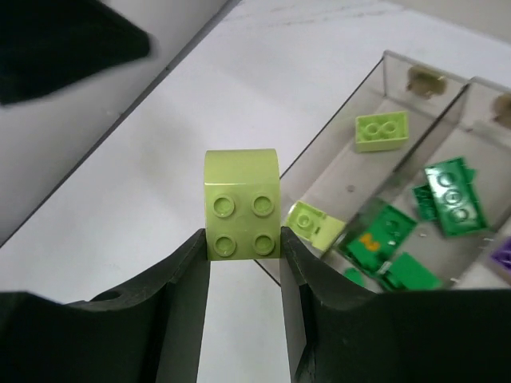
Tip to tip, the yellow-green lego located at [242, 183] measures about 5 cm.
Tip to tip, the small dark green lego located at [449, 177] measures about 6 cm.
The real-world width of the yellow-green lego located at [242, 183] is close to 3 cm.
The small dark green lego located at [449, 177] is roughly 3 cm across.
